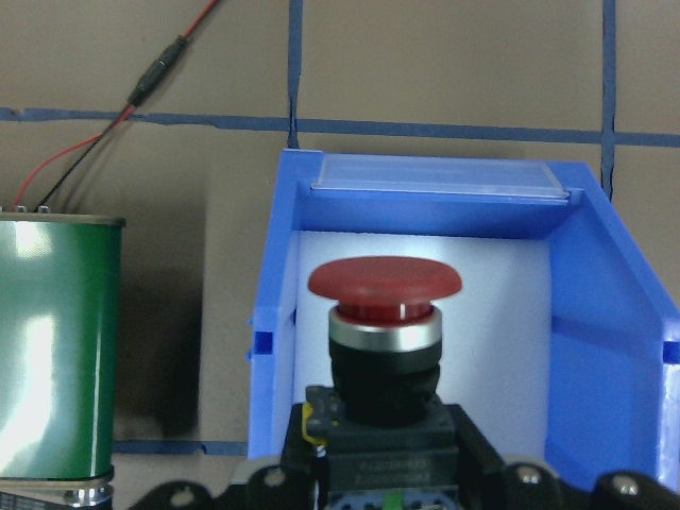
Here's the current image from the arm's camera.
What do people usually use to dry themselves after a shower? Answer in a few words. A towel
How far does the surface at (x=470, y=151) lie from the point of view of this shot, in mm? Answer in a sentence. The depth is 370 mm.
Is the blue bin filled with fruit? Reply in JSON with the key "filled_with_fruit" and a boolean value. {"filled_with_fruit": false}
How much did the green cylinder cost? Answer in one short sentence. I can't tell the cylinder's price from the photo.
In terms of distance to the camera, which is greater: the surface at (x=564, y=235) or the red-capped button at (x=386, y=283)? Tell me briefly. Looks like the surface at (x=564, y=235).
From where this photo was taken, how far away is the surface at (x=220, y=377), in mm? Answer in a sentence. It's 362 mm away.
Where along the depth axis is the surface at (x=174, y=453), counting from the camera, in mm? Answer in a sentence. That's 360 mm.
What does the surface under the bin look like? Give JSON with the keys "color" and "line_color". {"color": "tan", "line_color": "blue"}
